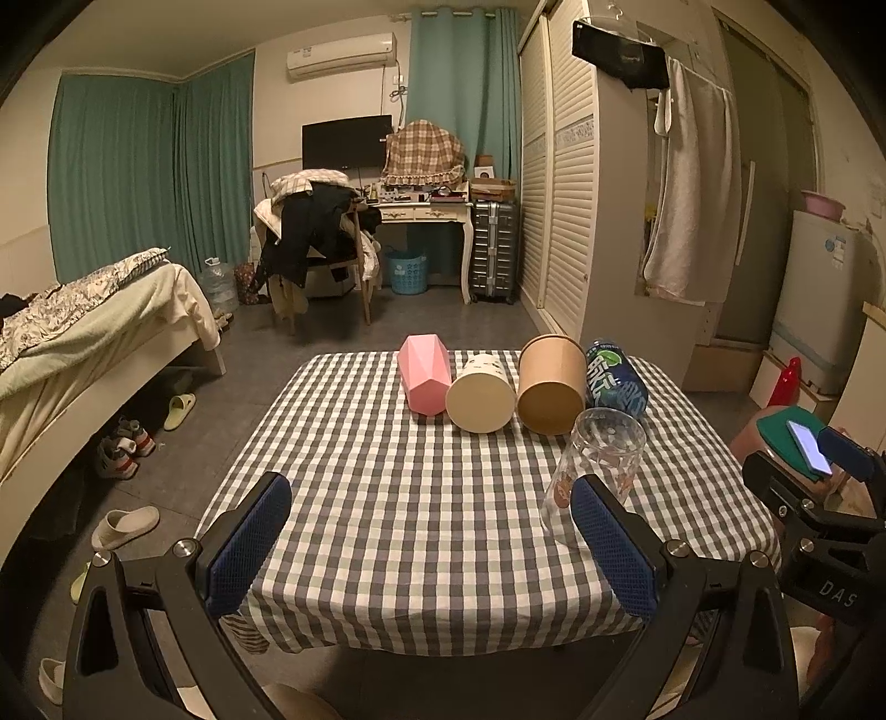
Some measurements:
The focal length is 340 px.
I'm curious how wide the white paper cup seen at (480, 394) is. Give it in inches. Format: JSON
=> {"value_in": 2.9}
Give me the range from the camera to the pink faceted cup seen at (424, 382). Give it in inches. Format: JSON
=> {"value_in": 14.3}
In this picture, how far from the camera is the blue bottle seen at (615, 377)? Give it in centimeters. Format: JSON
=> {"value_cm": 33.7}
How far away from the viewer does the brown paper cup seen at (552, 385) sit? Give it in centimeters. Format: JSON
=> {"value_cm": 31.9}
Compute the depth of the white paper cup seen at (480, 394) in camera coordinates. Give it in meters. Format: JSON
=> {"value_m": 0.343}
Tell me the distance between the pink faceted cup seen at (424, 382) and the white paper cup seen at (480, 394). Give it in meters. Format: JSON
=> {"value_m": 0.062}
